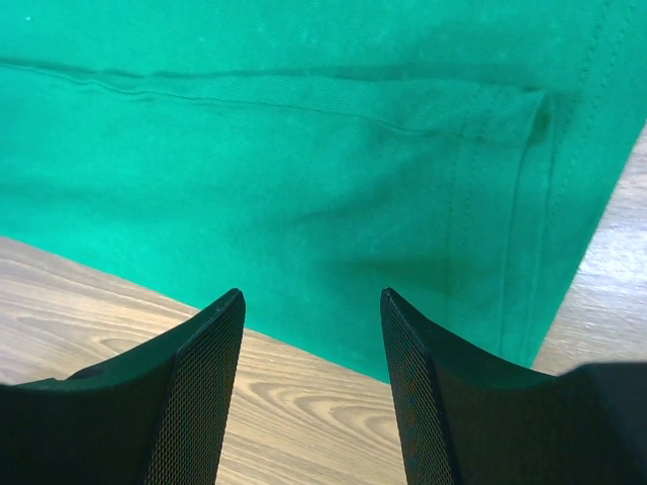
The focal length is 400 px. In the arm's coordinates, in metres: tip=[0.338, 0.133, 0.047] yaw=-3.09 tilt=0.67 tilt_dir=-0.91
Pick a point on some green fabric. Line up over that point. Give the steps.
Green fabric: at (310, 156)
Going straight down, the gripper lands at: (342, 266)
Gap right in the picture ≈ -0.014 m
Gap up in the picture ≈ 0.048 m
Picture right, in the arm's axes = (cos(yaw), sin(yaw)) = (cos(-3.09), sin(-3.09)) = (-0.999, -0.052)
Picture up, in the arm's axes = (-sin(yaw), cos(yaw)) = (0.052, -0.999)
Move = gap right × picture right + gap up × picture up = -0.014 × (-0.999, -0.052) + 0.048 × (0.052, -0.999) = (0.016, -0.047) m
Target = tip + move = (0.338, 0.133) + (0.016, -0.047) = (0.354, 0.086) m
Distance to move = √(0.016² + (-0.047)²) = 0.050 m
Lined up already (within 0.02 m)? 0.050 ≥ 0.02, so no
